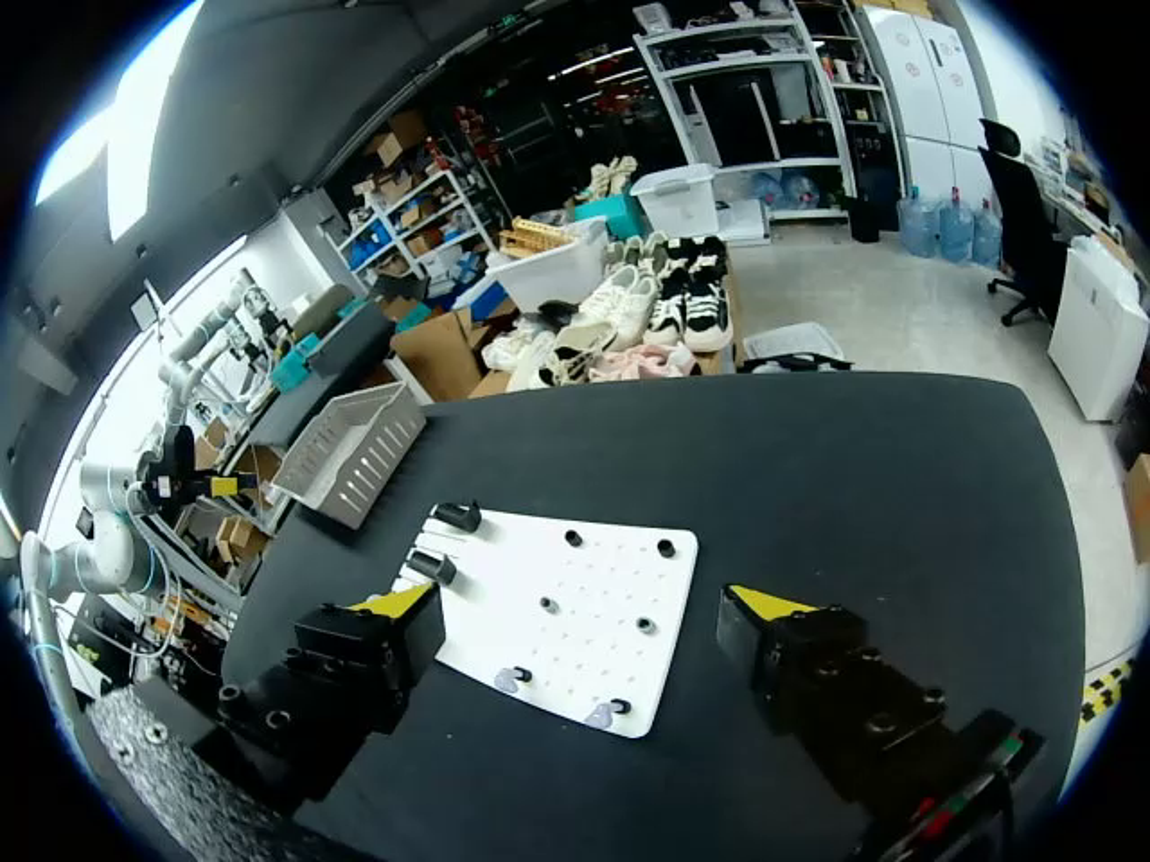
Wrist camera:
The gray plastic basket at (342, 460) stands eight centimetres high.
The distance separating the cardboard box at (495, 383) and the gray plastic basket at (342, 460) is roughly sixty-eight centimetres.
